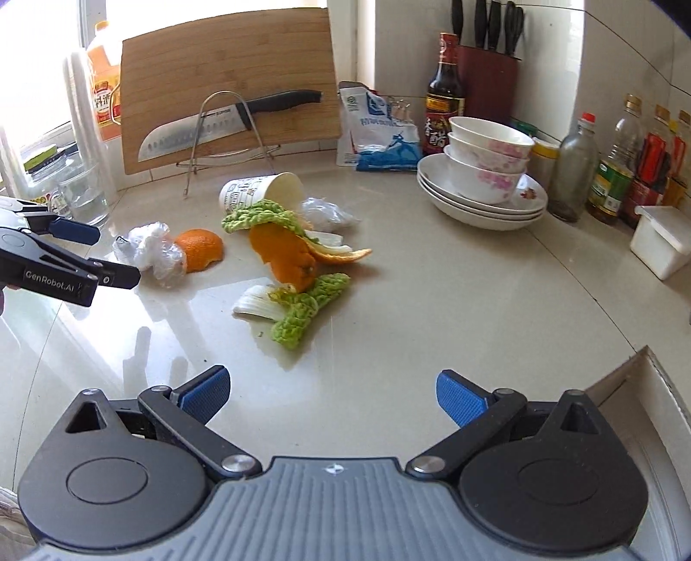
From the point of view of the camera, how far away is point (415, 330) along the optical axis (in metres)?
0.25

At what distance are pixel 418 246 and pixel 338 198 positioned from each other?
13.9 centimetres

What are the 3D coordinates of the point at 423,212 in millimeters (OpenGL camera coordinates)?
(109, 105, -385)

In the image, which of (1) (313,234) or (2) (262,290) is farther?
(1) (313,234)

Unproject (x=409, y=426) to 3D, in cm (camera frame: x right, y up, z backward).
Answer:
(4.7, -8.4, -19.4)

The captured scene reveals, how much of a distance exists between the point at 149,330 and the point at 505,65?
2.120 ft

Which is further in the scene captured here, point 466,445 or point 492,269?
point 492,269

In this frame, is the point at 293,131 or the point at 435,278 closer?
the point at 435,278

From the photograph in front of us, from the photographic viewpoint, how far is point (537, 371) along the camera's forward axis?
21.6cm

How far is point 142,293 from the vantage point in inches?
11.28

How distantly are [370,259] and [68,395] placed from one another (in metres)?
0.32

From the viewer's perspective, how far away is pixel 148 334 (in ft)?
0.82

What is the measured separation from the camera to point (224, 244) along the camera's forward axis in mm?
341

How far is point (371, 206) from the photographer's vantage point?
39.6 cm

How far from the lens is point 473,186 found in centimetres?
33.9

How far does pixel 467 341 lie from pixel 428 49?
55.1cm

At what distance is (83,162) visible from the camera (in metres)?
0.38

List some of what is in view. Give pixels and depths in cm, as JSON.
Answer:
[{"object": "counter", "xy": [432, 302], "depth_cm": 27.4}]
